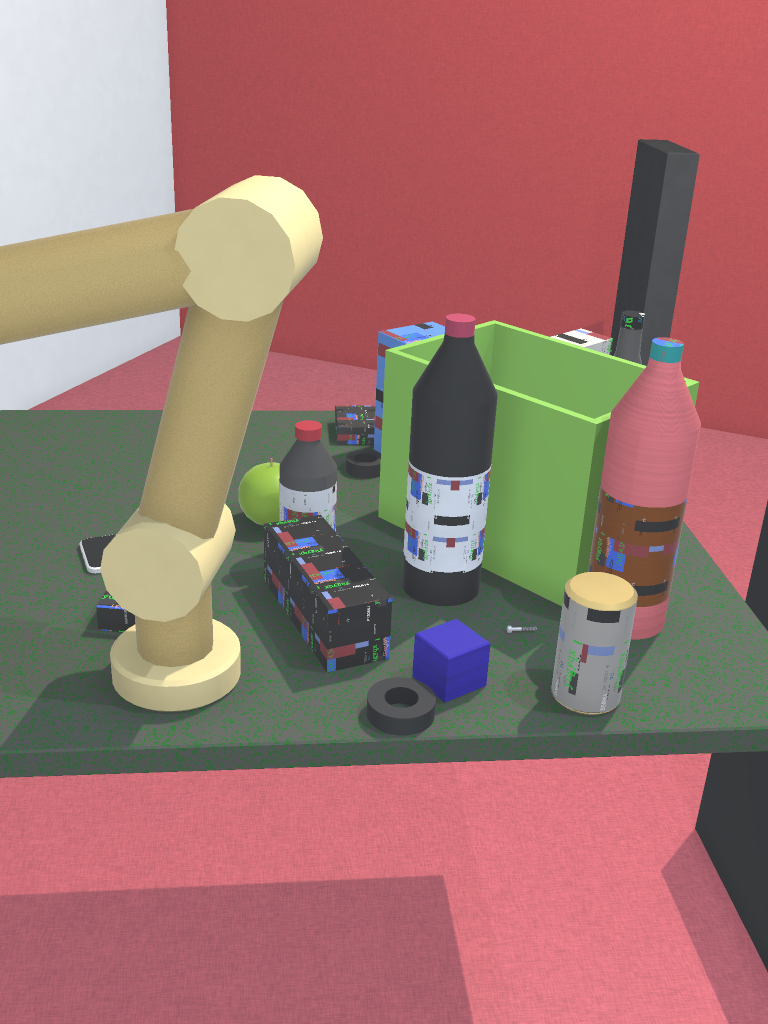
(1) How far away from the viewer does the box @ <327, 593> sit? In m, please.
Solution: 1.06
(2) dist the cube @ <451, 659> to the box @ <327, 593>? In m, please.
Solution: 0.14
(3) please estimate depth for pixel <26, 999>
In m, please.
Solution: 1.77
